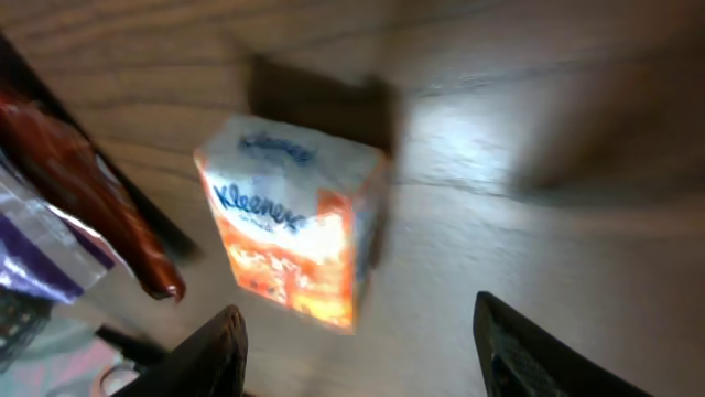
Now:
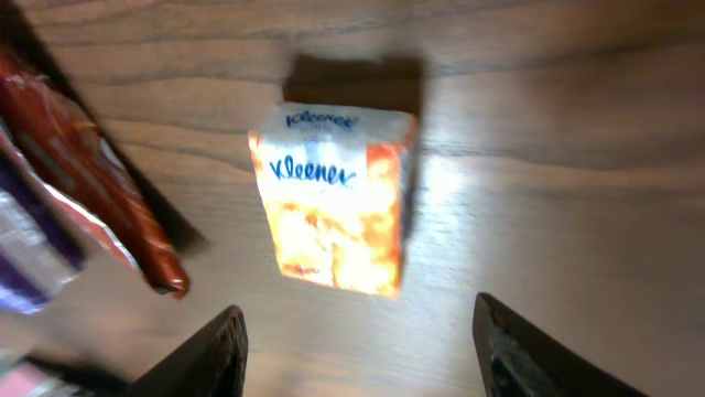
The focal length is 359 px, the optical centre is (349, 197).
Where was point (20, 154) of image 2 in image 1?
[19, 175]
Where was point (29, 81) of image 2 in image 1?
[23, 108]
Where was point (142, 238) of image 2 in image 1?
[139, 248]
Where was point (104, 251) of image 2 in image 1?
hidden
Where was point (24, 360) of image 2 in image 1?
[96, 333]
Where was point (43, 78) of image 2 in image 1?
[36, 105]
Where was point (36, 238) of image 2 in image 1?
[70, 238]
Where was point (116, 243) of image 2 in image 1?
[113, 252]
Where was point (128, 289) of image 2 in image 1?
hidden
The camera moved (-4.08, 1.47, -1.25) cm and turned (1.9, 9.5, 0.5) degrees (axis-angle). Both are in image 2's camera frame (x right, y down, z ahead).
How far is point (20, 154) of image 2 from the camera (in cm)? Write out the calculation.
Match in image 1: (19, 175)
Lens distortion: small
Without the rotation = (19, 175) rotated by (-1.9, -9.5, -0.5) degrees = (-111, 188)
Parallax in x = -111 − 20 = -131 px
Pixels from centre = -111 − 349 = -460 px
Depth = (focal length × move right − pixels from centre × move ahead) ÷ parallax = (359 × (-4.08) − (-460) × (-1.25)) ÷ (-131) = (-1464.72 − 575) ÷ (-131) = -2039.72 ÷ (-131) = 15.6 cm
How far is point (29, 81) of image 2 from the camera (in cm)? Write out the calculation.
Match in image 1: (23, 108)
Lens distortion: small
Without the rotation = (23, 108) rotated by (-1.9, -9.5, -0.5) degrees = (-103, 108)
Parallax in x = -103 − 29 = -132 px
Pixels from centre = -103 − 349 = -452 px
Depth = (focal length × move right − pixels from centre × move ahead) ÷ parallax = (359 × (-4.08) − (-452) × (-1.25)) ÷ (-132) = (-1464.72 − 565) ÷ (-132) = -2029.72 ÷ (-132) = 15.4 cm
